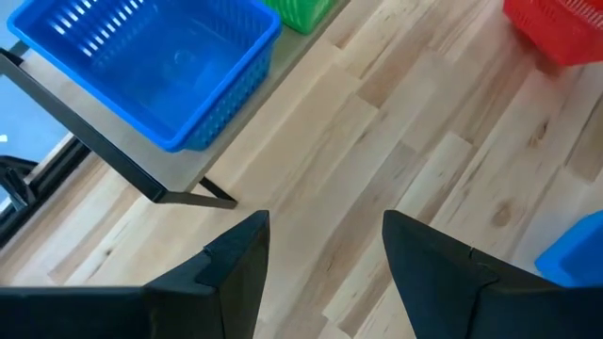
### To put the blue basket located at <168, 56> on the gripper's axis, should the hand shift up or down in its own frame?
up

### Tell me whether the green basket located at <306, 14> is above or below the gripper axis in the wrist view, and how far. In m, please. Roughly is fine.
up: 0.09m

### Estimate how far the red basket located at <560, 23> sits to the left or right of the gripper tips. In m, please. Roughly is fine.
right: 0.29m

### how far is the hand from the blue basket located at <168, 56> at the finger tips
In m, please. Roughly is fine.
approx. 0.22m

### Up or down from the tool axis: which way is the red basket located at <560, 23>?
up

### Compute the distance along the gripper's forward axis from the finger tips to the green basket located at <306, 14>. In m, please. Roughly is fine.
approx. 0.16m

